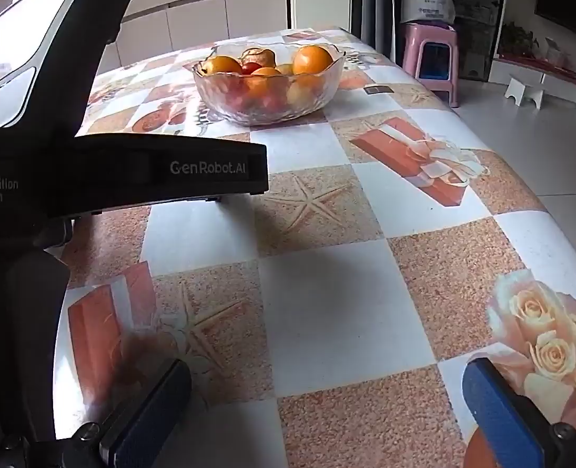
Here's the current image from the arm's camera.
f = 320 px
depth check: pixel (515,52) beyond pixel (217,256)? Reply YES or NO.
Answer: YES
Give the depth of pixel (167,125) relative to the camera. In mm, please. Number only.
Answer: 274
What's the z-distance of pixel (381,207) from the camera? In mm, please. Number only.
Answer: 167
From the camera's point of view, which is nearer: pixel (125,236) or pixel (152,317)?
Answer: pixel (152,317)
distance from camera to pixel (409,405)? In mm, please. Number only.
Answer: 95
